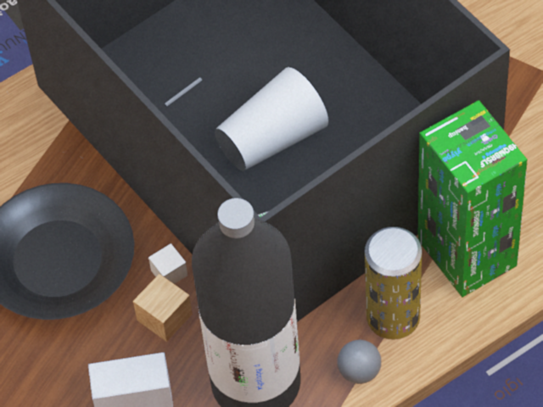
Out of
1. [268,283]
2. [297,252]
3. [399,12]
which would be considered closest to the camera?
[268,283]

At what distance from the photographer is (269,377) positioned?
200.9 cm

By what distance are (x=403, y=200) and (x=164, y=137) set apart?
0.248 meters

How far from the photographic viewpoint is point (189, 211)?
2.097 metres

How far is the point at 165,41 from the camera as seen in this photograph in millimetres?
2318

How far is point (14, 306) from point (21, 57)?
118.2 centimetres

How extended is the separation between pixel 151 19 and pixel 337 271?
39.7 centimetres

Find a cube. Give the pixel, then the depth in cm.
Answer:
[168,264], 214.4 cm

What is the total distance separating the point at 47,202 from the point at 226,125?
0.200 meters

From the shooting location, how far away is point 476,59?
6.841ft

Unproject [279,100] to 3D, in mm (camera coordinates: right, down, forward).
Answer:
(8, -104, 2186)

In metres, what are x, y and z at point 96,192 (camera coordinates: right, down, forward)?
(-0.178, -0.012, 2.201)

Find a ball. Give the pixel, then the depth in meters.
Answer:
[359, 361], 2.062 meters

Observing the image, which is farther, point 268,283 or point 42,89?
point 42,89

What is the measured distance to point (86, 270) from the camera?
217.2 cm

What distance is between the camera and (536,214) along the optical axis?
218.5 cm

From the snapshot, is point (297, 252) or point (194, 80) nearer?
point (297, 252)

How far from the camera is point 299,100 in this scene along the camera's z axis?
2187mm

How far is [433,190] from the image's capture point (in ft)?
6.735
